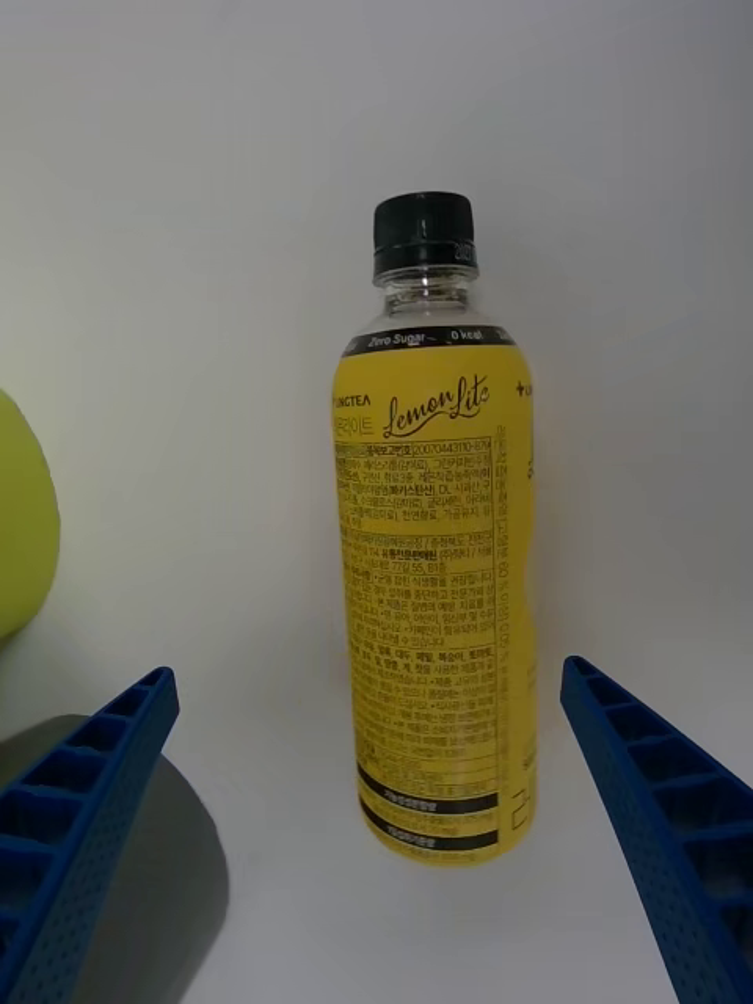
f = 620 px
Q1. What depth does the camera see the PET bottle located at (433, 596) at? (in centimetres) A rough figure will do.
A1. Roughly 18 cm

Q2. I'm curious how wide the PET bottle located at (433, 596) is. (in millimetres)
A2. Roughly 59 mm

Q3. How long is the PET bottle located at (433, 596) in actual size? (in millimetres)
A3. Roughly 203 mm

